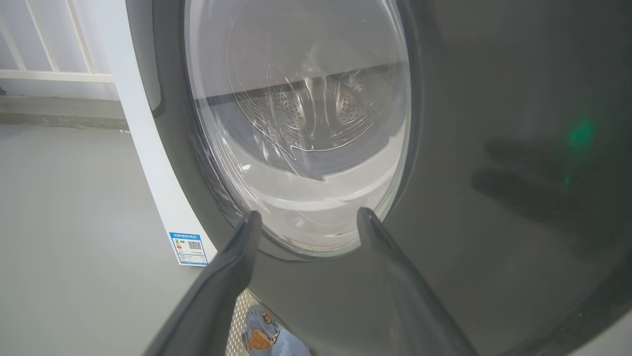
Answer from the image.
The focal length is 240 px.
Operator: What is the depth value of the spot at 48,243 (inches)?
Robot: 23.9 inches
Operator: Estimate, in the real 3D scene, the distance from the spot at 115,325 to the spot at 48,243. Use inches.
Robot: 13.8 inches
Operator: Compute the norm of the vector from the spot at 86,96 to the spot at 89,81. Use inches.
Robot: 4.6 inches
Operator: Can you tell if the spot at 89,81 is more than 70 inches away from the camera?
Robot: No
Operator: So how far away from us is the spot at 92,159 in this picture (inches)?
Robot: 37.2 inches
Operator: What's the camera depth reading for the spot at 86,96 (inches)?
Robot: 44.3 inches
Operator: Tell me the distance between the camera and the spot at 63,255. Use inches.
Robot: 23.0 inches
